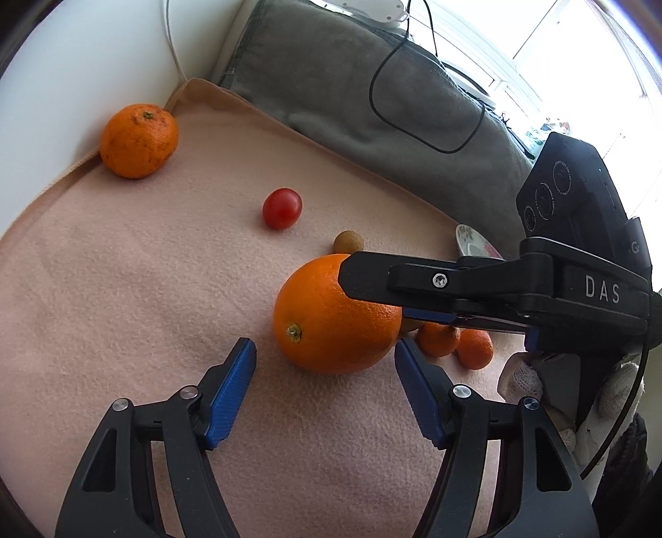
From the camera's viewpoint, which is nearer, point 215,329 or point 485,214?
point 215,329

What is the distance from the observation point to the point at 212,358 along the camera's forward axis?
0.11 meters

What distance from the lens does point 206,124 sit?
0.778ft

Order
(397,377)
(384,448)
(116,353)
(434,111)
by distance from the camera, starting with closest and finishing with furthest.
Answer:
(116,353)
(384,448)
(397,377)
(434,111)

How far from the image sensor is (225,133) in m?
0.24

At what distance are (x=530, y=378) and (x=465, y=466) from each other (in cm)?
9.0

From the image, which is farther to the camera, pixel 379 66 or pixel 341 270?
pixel 379 66

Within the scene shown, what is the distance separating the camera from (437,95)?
0.24 metres

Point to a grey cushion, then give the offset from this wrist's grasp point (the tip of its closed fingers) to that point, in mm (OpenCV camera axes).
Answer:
(352, 83), offset (32, -273, 119)

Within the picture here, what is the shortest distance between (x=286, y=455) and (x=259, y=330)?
70 mm

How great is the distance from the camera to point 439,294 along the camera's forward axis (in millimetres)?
76

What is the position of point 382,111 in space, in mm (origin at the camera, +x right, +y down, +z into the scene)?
(71, -207, 268)

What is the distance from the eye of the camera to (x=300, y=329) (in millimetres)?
105

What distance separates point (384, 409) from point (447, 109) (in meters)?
0.34

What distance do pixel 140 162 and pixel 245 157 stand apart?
116mm

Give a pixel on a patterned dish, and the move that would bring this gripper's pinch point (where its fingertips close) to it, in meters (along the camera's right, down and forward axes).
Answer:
(476, 244), offset (0.244, -0.084, 0.230)

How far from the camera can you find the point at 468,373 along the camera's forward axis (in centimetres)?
19.8

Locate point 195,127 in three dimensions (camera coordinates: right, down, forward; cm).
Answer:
(-14.8, -16.7, 22.5)

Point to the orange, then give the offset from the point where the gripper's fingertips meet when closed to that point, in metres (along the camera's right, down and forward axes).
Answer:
[331, 319], offset (0.002, -0.017, -0.029)

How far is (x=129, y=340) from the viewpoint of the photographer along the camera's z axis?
94mm
